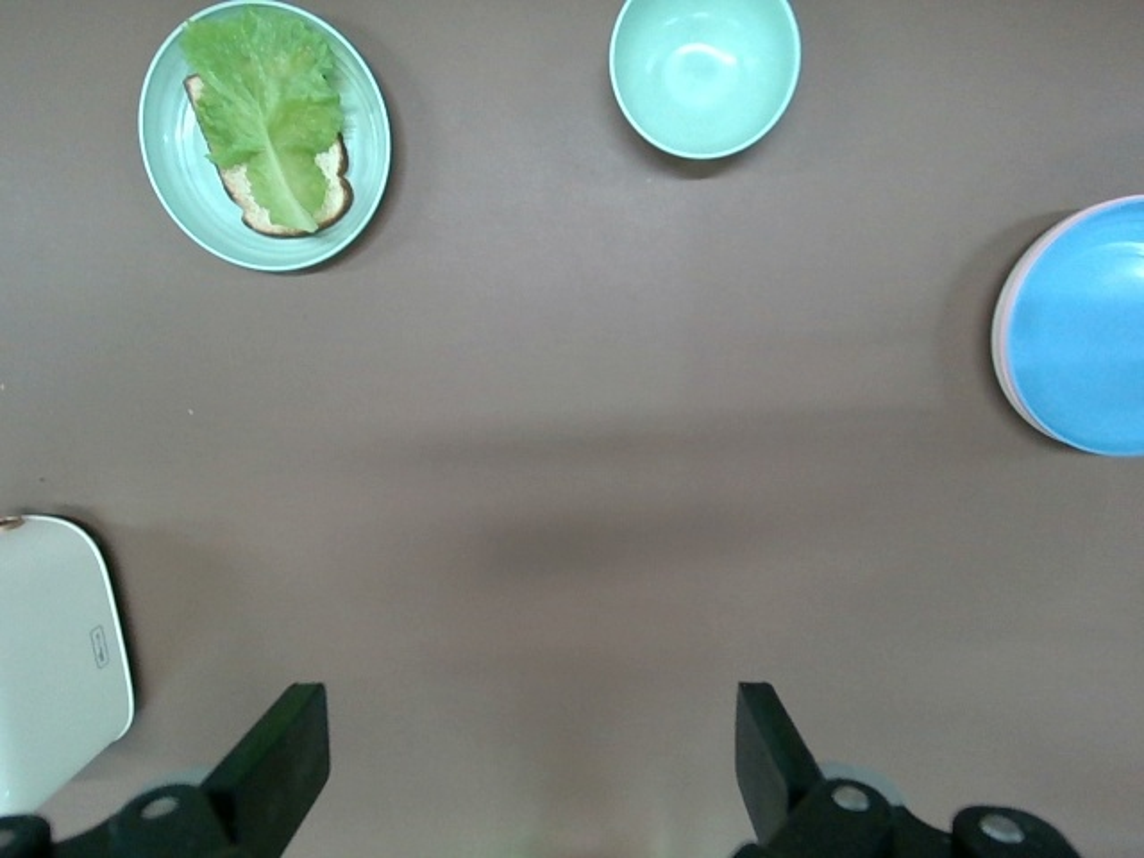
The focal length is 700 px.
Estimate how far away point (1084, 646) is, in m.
0.627
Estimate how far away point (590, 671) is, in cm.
65.0
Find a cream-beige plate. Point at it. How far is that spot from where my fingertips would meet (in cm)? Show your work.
Where the fingertips would meet: pixel (534, 698), depth ≈ 16.4 cm
Cream-beige plate: pixel (1001, 340), depth ≈ 55.3 cm
Forward = object depth - fingertip depth = 55.3 - 16.4 = 38.9 cm
Right of the fingertips ≈ 35.2 cm
Down from the fingertips ≈ -14.0 cm
Straight-line distance = √(forward² + right² + down²) = √(38.9² + 35.2² + (-14.0)²) = 54.3 cm
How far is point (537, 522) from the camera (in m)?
0.621
